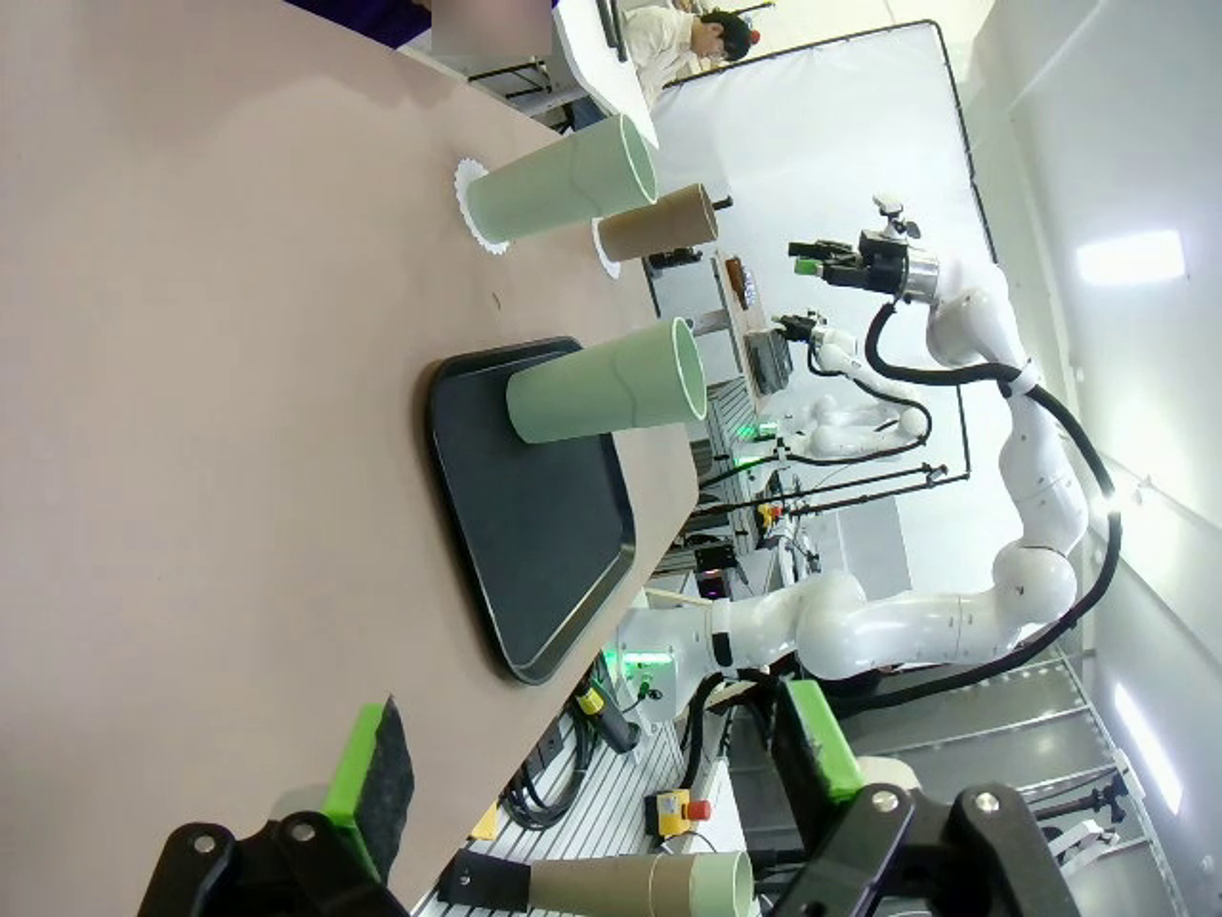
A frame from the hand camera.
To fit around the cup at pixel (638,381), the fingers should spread 70 mm.
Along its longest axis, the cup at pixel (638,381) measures 171 mm.
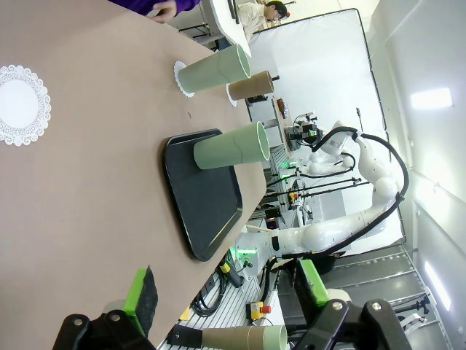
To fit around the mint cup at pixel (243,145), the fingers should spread 70 mm.
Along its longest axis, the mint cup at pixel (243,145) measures 167 mm.
